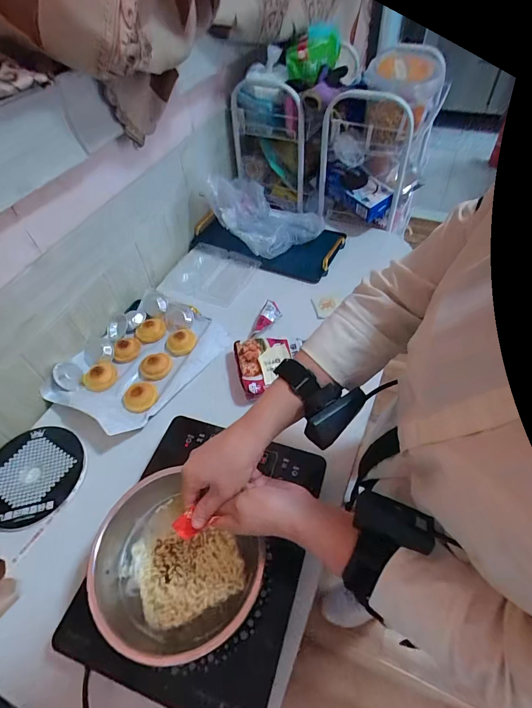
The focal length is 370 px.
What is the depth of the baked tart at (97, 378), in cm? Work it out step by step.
Edge pixels: (82, 376), (117, 376)
Physical size ~ 7.2 cm
Size in the image = 117 - 82 = 35 px
Depth = focal length * physical size / size in the image = 370 * 7.2 / 35 = 76.1 cm
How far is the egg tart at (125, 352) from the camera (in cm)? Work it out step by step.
Edge pixels: (113, 350), (140, 350)
Physical size ~ 5.9 cm
Size in the image = 140 - 113 = 27 px
Depth = focal length * physical size / size in the image = 370 * 5.9 / 27 = 80.9 cm
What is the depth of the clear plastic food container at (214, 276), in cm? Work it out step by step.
Edge pixels: (158, 289), (257, 264)
Physical size ~ 26.8 cm
Size in the image = sqrt((257 - 158)**2 + (289 - 264)**2) = 102 px
Depth = focal length * physical size / size in the image = 370 * 26.8 / 102 = 97.2 cm
